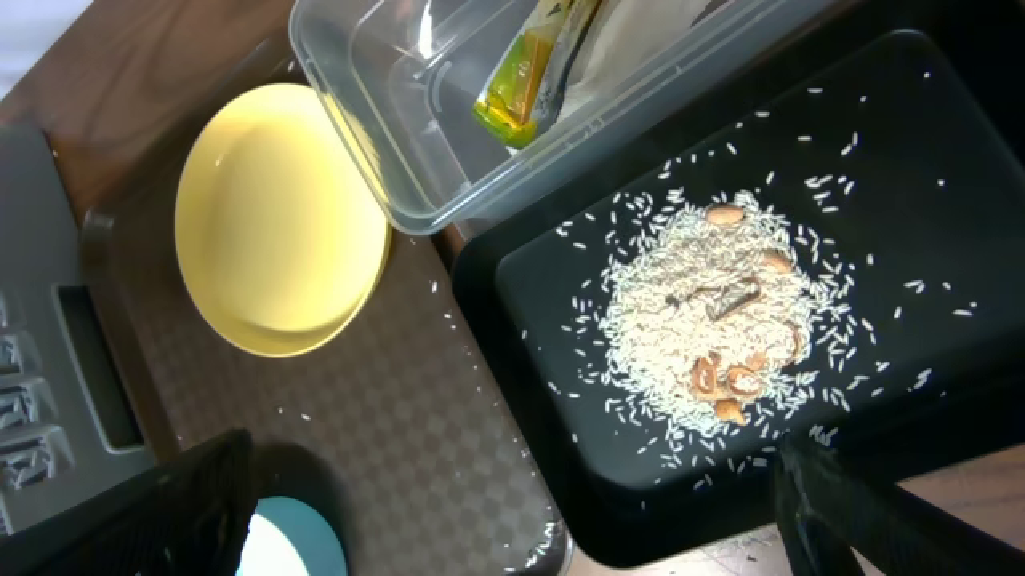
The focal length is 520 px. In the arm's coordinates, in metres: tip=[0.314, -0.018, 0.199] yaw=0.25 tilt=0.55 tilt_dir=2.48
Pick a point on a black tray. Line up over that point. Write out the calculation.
Black tray: pixel (940, 234)
Where the gripper would land: (639, 349)
Error right in the picture ≈ 0.135 m
Error up in the picture ≈ 0.059 m
Picture right, in the arm's axes = (cos(yaw), sin(yaw)) = (cos(0.25), sin(0.25)) = (0.969, 0.247)
Picture up, in the arm's axes = (-sin(yaw), cos(yaw)) = (-0.247, 0.969)
Move = error right × picture right + error up × picture up = 0.135 × (0.969, 0.247) + 0.059 × (-0.247, 0.969) = (0.116, 0.091) m
Target = tip + move = (0.314, -0.018) + (0.116, 0.091) = (0.430, 0.073) m
Length of the move = √(0.116² + 0.091²) = 0.147 m
Lined up before moving (within 0.02 m)? 0.147 ≥ 0.02, so no
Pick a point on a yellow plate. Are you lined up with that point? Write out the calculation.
Yellow plate: pixel (282, 231)
Where the gripper would land: (639, 349)
Error right in the picture ≈ -0.250 m
Error up in the picture ≈ 0.071 m
Picture right, in the arm's axes = (cos(yaw), sin(yaw)) = (cos(0.25), sin(0.25)) = (0.969, 0.247)
Picture up, in the arm's axes = (-sin(yaw), cos(yaw)) = (-0.247, 0.969)
Move = error right × picture right + error up × picture up = -0.250 × (0.969, 0.247) + 0.071 × (-0.247, 0.969) = (-0.260, 0.007) m
Target = tip + move = (0.314, -0.018) + (-0.260, 0.007) = (0.054, -0.011) m
Length of the move = √((-0.260)² + 0.007²) = 0.260 m
Lined up (within 0.02 m)? 0.260 ≥ 0.02, so no
